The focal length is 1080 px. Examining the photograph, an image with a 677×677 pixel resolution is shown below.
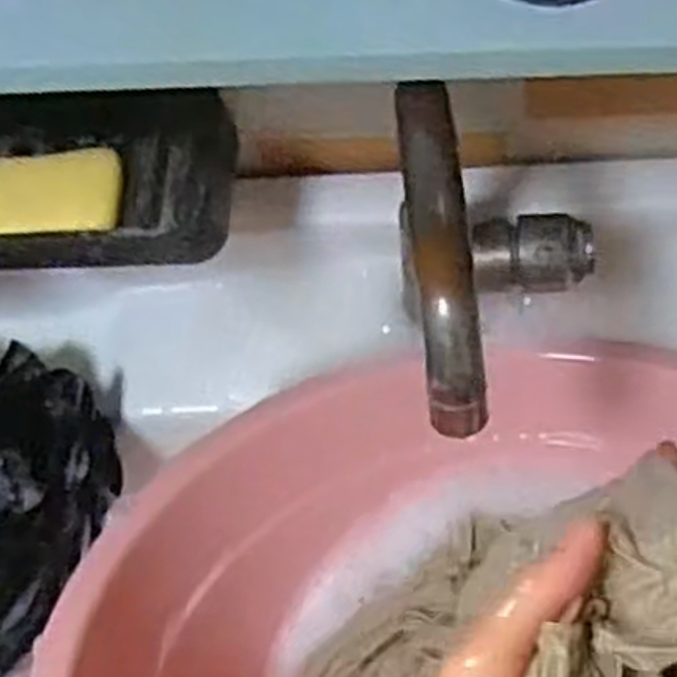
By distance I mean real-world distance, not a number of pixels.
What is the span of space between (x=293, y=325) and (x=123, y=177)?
0.150 metres

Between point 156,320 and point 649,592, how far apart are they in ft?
1.369

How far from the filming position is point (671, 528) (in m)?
0.363

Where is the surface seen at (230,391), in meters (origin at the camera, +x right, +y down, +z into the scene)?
(-0.063, 0.033, 0.665)

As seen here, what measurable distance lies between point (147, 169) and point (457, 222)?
232mm

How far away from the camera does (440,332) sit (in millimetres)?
401

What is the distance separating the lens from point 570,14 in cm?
42.7

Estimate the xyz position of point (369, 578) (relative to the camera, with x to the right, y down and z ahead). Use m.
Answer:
(0.018, 0.142, 0.630)

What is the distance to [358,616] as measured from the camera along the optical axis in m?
0.621

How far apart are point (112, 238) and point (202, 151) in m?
0.068

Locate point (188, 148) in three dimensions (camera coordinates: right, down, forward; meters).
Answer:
(-0.075, -0.095, 0.594)

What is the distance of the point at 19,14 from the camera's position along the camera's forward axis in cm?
46.1

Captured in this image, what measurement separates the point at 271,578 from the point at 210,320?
170 mm

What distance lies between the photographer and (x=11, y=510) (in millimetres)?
595

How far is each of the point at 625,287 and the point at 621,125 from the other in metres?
0.092

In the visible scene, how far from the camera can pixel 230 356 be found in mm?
677

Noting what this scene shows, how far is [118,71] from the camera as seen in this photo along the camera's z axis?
47.2 cm

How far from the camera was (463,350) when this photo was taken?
40.2 centimetres
